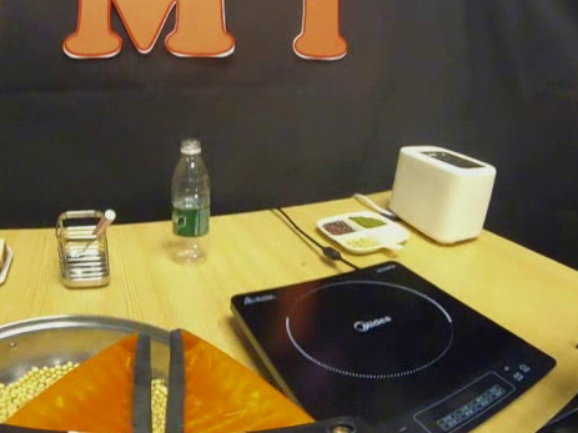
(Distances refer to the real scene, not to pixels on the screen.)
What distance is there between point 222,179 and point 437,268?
21.93 inches

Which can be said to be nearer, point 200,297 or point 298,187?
point 200,297

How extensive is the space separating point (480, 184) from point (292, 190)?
0.514 meters

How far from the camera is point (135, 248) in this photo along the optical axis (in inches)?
26.90

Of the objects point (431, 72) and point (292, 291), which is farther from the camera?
point (431, 72)

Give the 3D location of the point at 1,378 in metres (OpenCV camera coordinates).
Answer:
(-0.267, 0.214, 0.307)

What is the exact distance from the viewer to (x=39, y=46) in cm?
61.0

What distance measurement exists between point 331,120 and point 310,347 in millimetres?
743

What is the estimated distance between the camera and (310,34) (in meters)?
0.874

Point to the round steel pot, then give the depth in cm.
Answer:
(8, 361), 31.9 cm

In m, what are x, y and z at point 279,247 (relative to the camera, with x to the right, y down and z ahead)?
(-0.017, 0.067, 0.756)

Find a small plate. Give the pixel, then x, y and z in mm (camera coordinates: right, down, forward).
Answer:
(5, 270), at (-433, 121, 516)

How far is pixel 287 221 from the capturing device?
0.871m

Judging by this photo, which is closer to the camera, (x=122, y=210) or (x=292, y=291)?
(x=292, y=291)

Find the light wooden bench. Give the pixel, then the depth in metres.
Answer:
(232,268), 0.668 metres

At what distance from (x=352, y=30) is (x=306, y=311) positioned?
0.799 m

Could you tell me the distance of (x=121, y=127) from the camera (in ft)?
2.567

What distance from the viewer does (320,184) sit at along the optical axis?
3.629ft

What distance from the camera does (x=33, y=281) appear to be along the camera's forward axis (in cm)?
52.9

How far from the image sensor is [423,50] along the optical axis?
3.458ft
